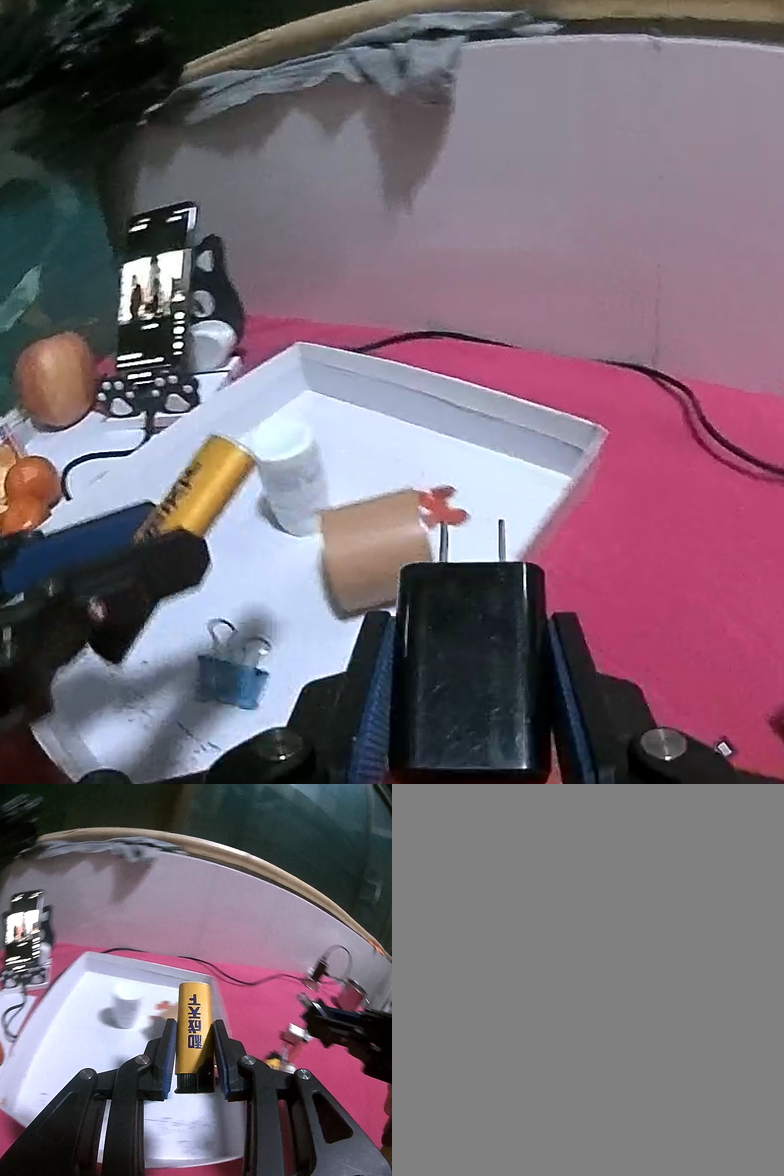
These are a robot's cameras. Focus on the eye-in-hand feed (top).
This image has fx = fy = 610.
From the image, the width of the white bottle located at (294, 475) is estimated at 1.4 inches.
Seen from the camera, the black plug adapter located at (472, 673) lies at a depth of 4.1 inches.
